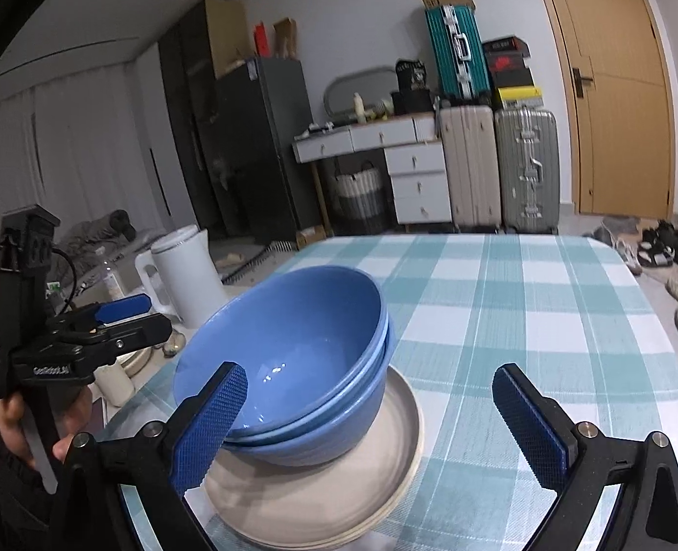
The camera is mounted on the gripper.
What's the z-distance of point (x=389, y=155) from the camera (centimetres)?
About 187.8cm from the camera.
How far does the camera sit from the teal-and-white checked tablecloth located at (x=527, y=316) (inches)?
The camera is 14.1in from the teal-and-white checked tablecloth located at (x=527, y=316).
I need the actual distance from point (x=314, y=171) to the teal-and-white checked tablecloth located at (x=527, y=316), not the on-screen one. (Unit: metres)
approx 2.176m
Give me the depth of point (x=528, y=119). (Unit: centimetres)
Its depth is about 130.7cm.
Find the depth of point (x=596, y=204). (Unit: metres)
It's 1.693m away.
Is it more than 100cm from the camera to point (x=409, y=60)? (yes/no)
Yes
